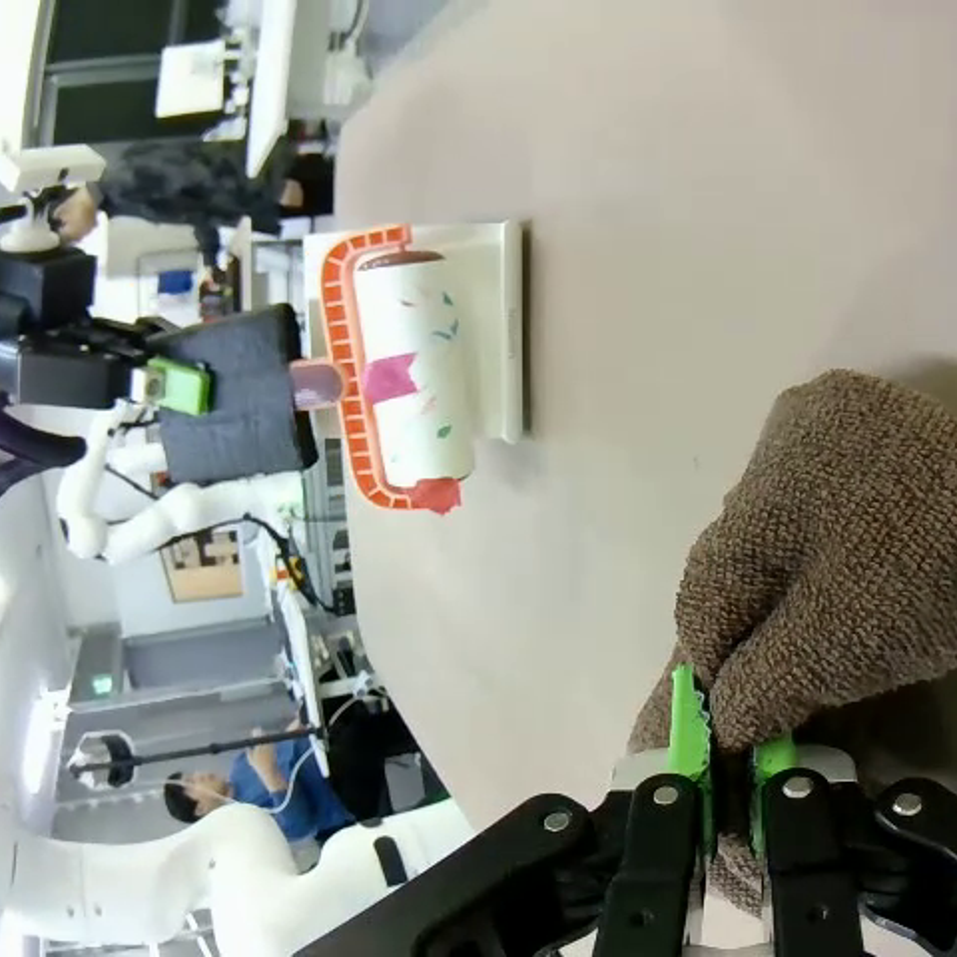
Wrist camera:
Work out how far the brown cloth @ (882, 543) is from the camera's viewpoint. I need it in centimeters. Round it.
11 centimeters, roughly.

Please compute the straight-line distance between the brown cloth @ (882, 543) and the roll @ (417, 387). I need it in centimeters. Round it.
24 centimeters or so.

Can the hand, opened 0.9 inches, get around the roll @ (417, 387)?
No.

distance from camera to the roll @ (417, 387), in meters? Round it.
Depth: 0.30 meters.

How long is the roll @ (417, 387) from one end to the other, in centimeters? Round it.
My estimate is 10 centimeters.

